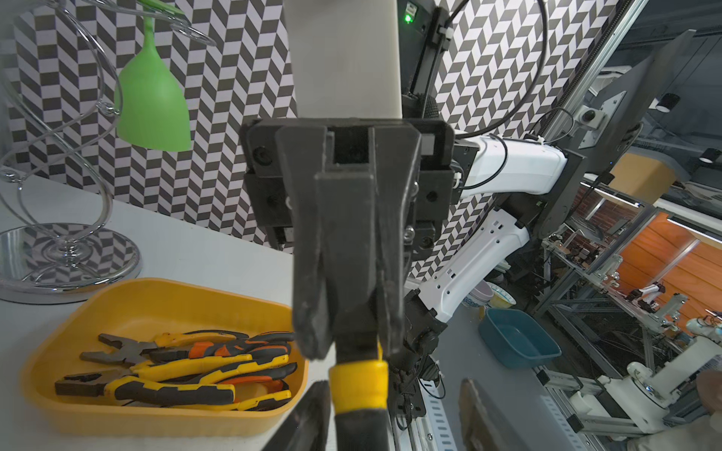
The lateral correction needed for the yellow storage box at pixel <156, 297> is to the left.
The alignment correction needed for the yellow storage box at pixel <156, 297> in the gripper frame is 31.7 cm left and 13.6 cm down.
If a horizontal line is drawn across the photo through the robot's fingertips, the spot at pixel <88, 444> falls below it.
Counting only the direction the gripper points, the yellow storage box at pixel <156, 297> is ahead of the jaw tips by 22.0 cm.
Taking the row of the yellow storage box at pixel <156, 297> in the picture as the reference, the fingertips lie below it.
